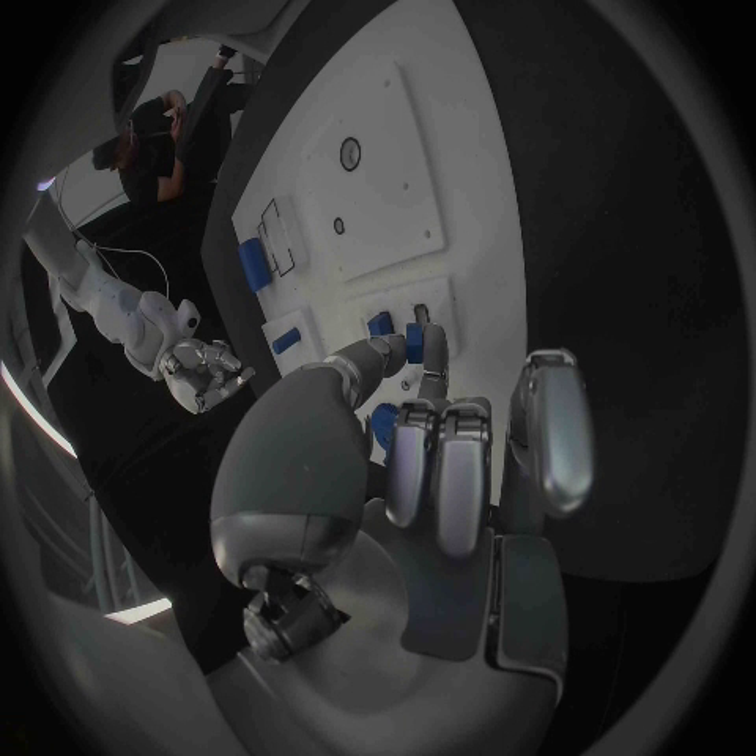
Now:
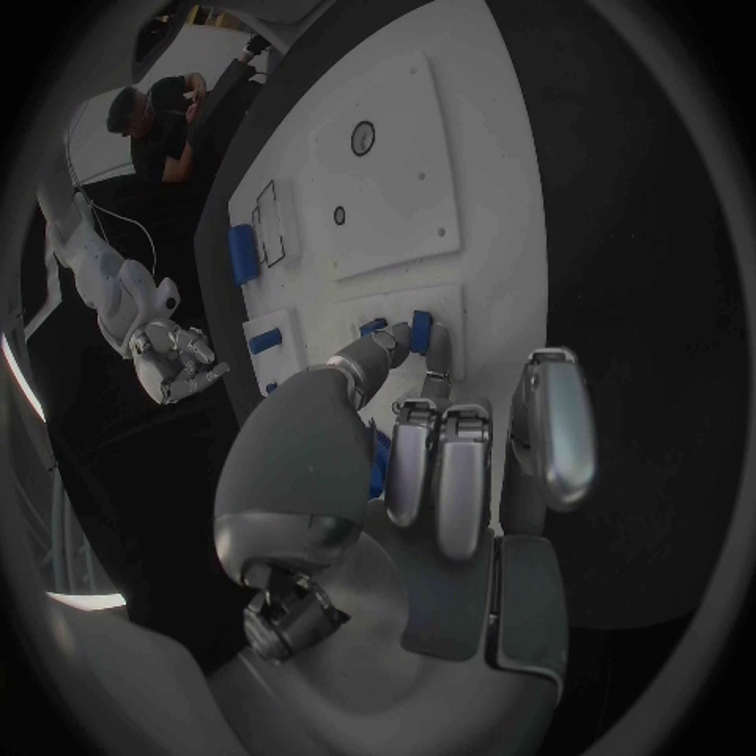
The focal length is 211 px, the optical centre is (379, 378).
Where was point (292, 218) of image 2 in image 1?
[296, 229]
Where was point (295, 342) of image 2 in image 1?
[312, 337]
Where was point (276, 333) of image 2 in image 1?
[295, 332]
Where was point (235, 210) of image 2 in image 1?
[240, 226]
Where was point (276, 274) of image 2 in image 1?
[288, 280]
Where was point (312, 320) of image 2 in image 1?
[326, 317]
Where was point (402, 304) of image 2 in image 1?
[401, 298]
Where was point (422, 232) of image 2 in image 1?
[411, 236]
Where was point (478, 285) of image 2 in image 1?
[463, 276]
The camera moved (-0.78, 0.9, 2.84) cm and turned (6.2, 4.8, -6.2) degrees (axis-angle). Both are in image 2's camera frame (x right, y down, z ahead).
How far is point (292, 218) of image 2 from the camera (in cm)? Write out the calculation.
In image 1: (296, 229)
Lens distortion: too large to triangulate
Depth by eye ≈ 17.7 cm
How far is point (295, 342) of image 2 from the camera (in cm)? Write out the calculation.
In image 1: (312, 337)
Lens distortion: small
With the camera's turn undone = (312, 337) rotated by (-6.2, -4.8, 6.2) degrees = (297, 351)
Shift in y = 351 - 342 = 9 px, too small to triangulate
Depth by eye ≈ 22.7 cm
